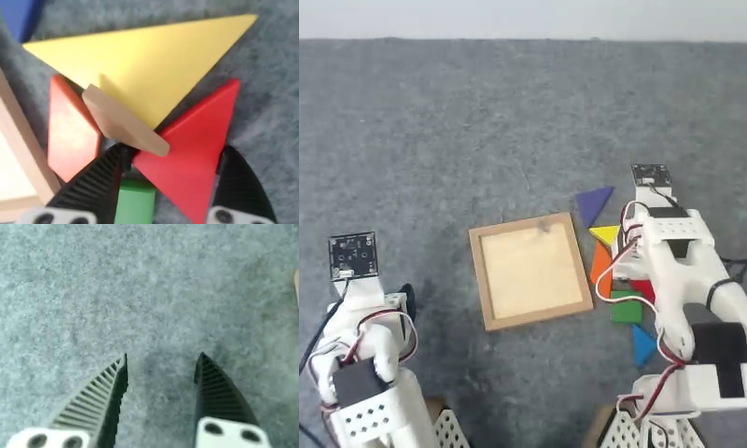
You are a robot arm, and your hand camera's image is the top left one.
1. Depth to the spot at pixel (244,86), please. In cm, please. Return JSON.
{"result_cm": 10.6}
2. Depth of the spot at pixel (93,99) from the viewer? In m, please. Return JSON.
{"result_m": 0.086}
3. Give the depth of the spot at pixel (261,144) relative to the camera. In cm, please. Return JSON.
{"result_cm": 11.7}
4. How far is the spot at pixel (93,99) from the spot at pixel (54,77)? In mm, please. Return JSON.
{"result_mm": 32}
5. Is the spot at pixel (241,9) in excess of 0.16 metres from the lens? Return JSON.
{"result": false}
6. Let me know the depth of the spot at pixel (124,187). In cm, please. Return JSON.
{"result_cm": 13.1}
